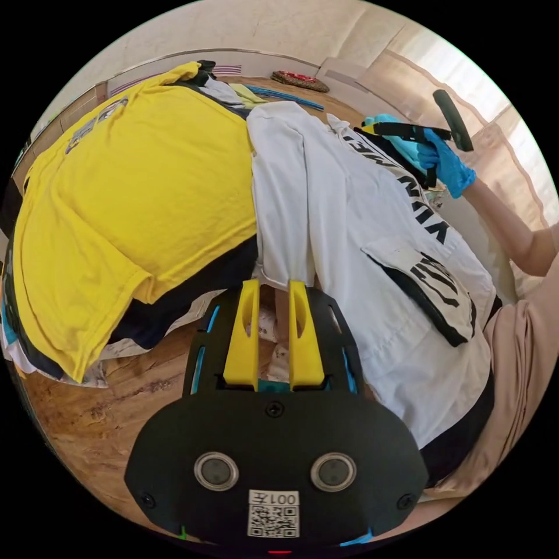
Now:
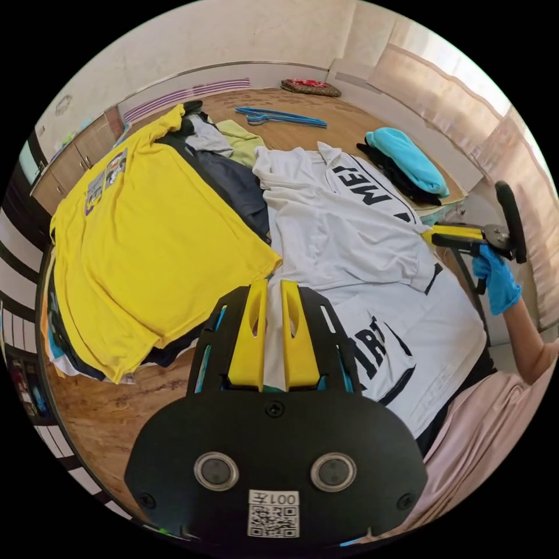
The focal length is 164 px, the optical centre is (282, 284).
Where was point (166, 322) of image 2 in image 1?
[166, 251]
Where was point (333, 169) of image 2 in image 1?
[343, 137]
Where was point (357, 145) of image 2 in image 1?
[354, 128]
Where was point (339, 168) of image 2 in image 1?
[348, 137]
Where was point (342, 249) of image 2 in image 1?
[376, 192]
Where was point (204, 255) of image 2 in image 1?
[237, 164]
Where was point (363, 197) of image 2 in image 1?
[374, 161]
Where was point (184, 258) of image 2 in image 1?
[208, 163]
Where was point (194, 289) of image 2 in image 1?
[221, 198]
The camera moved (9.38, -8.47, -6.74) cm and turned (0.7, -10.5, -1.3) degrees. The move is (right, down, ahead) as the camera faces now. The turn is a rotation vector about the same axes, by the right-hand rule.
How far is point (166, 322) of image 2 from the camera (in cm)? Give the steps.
In image 1: (166, 251)
Lens distortion: too large to triangulate
Depth by eye ≈ 20.1 cm
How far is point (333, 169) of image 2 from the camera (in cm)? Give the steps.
In image 1: (343, 137)
Lens distortion: too large to triangulate
Depth by eye ≈ 34.6 cm
